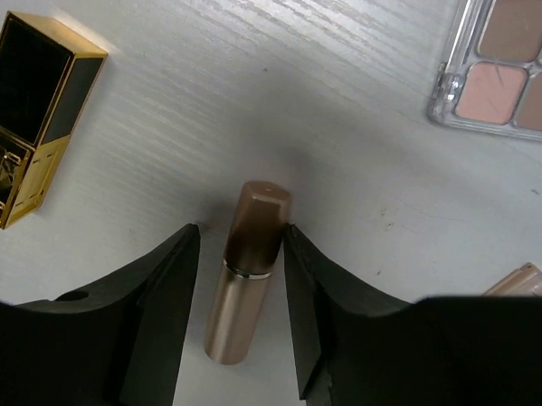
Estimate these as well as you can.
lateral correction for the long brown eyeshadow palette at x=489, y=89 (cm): 8.9 to the right
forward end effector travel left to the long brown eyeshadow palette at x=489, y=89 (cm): 2.6
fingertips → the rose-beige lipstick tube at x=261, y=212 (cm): 1.9
